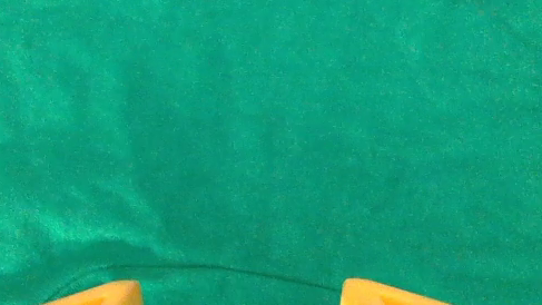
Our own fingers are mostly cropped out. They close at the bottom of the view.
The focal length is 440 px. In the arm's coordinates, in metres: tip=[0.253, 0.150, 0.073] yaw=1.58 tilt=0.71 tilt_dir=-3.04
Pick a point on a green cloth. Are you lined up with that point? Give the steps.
Green cloth: pixel (238, 92)
Where the gripper would land, going straight down: (253, 281)
Offset right in the image ≈ -0.005 m
Offset up in the image ≈ 0.069 m
Image right, in the arm's axes = (cos(yaw), sin(yaw)) = (cos(1.58), sin(1.58)) = (-0.009, 1.000)
Image up, in the arm's axes = (-sin(yaw), cos(yaw)) = (-1.000, -0.009)
Move = offset right · image right + offset up · image up = -0.005 · (-0.009, 1.000) + 0.069 · (-1.000, -0.009) = (-0.069, -0.006) m
New position = tip + move = (0.253, 0.150) + (-0.069, -0.006) = (0.184, 0.144) m
Length of the move = √((-0.069)² + (-0.006)²) = 0.069 m
Lined up (within 0.02 m)? 0.069 ≥ 0.02, so no
